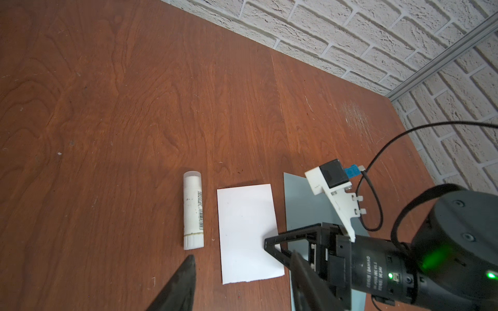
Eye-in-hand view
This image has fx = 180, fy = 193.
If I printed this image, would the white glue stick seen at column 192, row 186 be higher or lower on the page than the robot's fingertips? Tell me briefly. In the image, the white glue stick seen at column 192, row 186 appears higher than the robot's fingertips.
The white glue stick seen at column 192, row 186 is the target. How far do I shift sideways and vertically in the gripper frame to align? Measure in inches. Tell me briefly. It's 2.8 inches left and 2.0 inches down.
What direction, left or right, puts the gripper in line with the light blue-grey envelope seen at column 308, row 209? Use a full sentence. Measured against the claw, the light blue-grey envelope seen at column 308, row 209 lies right.
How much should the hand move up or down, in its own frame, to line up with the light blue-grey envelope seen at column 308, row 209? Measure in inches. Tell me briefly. Go 5.5 inches down.
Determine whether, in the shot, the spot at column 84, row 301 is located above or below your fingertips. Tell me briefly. In the shot, the spot at column 84, row 301 is below the fingertips.
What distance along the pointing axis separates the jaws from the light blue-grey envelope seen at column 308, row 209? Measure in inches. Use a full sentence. The remaining forward travel before the fingers are even with the light blue-grey envelope seen at column 308, row 209 is 8.0 inches.
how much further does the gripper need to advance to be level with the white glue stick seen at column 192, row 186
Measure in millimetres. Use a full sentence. Depth-wise, along the approach, the white glue stick seen at column 192, row 186 lies in front of the fingers by 146 millimetres.
